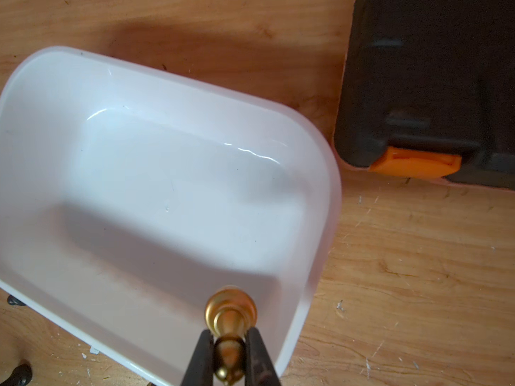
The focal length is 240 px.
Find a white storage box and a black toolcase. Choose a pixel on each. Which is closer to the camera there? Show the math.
White storage box: at (19, 220), depth: about 20.5 cm
Black toolcase: at (448, 73), depth: about 12.0 cm
Comparison: 12.0 < 20.5
Answer: black toolcase
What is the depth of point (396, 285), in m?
0.171
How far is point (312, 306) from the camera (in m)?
0.184
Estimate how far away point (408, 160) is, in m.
0.128
